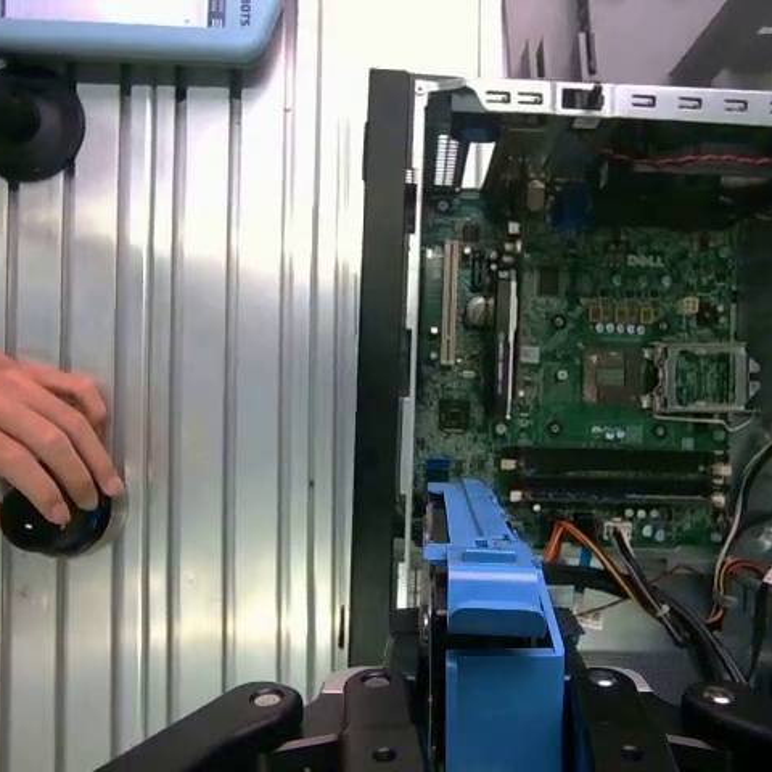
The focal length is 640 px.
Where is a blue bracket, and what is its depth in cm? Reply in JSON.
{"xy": [502, 682], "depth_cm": 11.5}
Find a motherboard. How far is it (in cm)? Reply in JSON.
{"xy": [581, 369], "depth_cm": 44.9}
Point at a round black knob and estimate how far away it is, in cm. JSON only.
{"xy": [28, 529], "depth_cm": 40.1}
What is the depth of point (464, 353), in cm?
44.7
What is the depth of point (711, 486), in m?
0.444
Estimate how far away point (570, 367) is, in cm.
45.0
